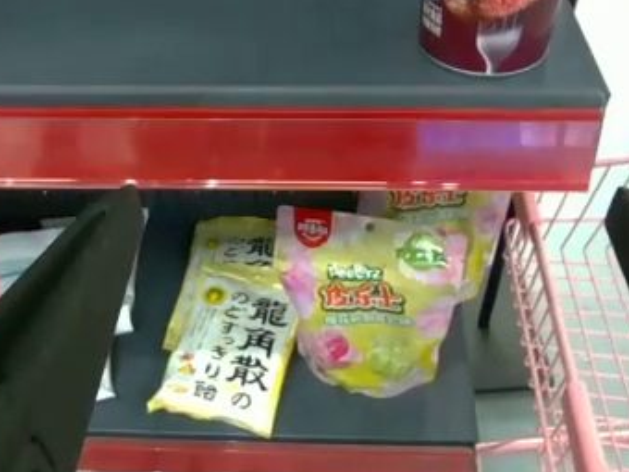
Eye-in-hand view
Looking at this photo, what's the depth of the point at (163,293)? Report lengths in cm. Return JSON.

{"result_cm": 72.1}

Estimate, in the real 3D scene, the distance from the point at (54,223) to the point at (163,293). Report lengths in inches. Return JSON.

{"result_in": 6.3}

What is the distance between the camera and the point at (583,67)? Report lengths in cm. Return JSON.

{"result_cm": 29.0}

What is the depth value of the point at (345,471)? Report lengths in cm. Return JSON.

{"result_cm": 61.9}

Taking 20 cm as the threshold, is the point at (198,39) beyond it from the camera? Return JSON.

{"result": true}

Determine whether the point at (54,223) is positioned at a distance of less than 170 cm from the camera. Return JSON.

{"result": true}

